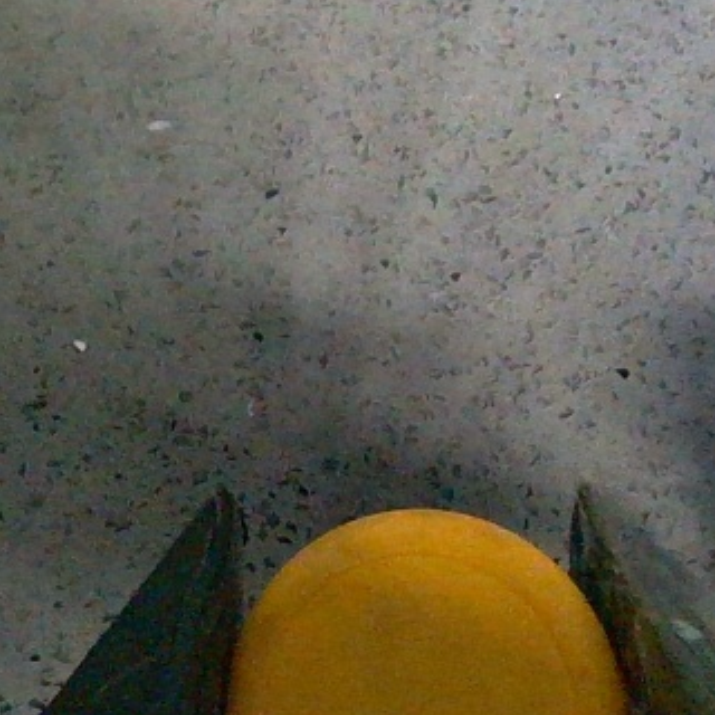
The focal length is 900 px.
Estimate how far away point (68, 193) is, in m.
0.197
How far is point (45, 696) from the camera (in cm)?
15.3
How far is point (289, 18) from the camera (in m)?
0.219
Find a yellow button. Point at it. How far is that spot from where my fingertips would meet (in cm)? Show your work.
Where the fingertips would meet: at (397, 518), depth ≈ 10.2 cm
Yellow button: at (425, 687), depth ≈ 7.9 cm
Ahead = object depth - fingertip depth = 7.9 - 10.2 = -2.3 cm
Right of the fingertips ≈ 0.1 cm
Down from the fingertips ≈ 1.0 cm
Distance = √(ahead² + right² + down²) = √((-2.3)² + 0.1² + 1.0²) = 2.5 cm
